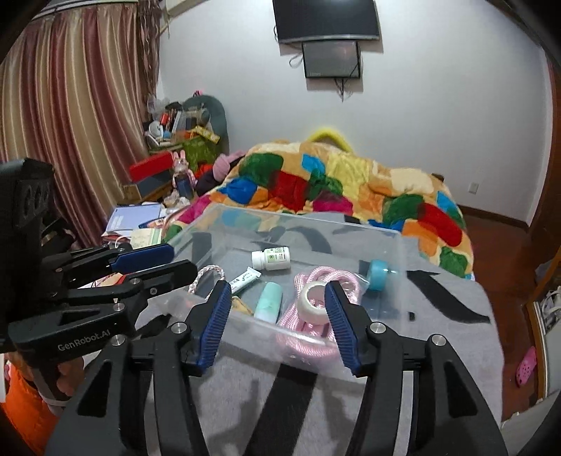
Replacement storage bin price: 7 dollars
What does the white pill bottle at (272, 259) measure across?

1.2 inches

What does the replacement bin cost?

7 dollars

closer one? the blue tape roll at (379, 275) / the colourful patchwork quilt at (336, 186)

The blue tape roll

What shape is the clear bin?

The clear bin is rectangular with rounded corners.

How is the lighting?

Bright and even

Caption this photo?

Gripper over a clear bin of supplies

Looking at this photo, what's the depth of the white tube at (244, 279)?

10.4 inches

